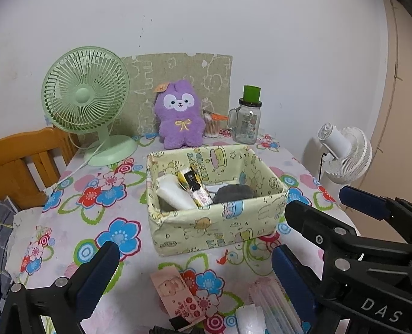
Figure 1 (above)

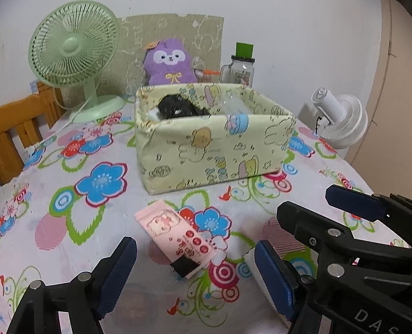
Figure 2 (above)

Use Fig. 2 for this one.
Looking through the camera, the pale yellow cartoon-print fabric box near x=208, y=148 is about 20 cm away.
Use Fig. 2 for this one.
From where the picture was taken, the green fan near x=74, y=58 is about 27 cm away.
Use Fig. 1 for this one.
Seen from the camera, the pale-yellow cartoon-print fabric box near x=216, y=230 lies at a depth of 24 cm.
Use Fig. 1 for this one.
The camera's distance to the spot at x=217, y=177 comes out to 38 cm.
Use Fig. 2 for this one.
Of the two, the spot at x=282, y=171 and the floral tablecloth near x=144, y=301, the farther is the spot at x=282, y=171.
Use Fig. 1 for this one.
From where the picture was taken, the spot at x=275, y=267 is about 9 cm away.
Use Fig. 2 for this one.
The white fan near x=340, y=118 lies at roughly 63 cm from the camera.
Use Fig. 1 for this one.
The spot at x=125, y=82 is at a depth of 37 cm.
